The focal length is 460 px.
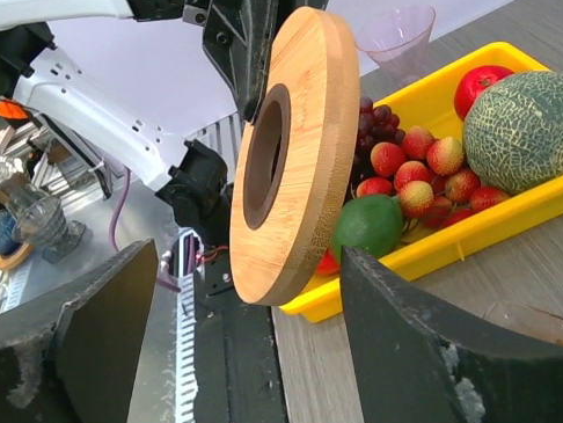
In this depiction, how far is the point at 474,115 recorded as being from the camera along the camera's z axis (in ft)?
1.488

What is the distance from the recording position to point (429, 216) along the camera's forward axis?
480mm

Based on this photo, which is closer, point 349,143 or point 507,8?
point 349,143

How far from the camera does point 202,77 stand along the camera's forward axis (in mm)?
819

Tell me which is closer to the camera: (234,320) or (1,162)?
(234,320)

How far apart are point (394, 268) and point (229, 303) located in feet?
0.733

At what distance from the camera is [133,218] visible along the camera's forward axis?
0.795 metres

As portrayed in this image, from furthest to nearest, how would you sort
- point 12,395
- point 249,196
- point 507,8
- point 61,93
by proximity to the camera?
1. point 507,8
2. point 61,93
3. point 249,196
4. point 12,395

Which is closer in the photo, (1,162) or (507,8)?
(507,8)

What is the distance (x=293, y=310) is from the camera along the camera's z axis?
0.456 m

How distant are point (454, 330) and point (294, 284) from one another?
3.00 inches

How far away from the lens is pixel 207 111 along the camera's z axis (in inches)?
34.30

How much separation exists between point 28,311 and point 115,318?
0.024 meters

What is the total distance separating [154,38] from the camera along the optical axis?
0.754m

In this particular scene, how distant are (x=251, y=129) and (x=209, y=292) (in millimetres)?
409

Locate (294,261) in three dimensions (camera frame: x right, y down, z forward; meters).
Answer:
(0.004, 0.016, 0.145)

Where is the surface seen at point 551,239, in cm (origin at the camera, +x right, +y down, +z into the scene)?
(26.1, 2.7, 45.2)

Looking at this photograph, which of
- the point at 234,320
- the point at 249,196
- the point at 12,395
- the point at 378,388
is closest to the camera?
the point at 12,395

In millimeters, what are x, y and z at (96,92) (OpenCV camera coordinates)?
(-209, -135, 496)

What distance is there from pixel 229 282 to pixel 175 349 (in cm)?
10.6

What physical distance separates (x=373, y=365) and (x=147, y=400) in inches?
19.32

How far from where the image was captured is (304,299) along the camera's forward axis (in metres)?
0.453

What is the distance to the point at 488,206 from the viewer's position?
461 mm
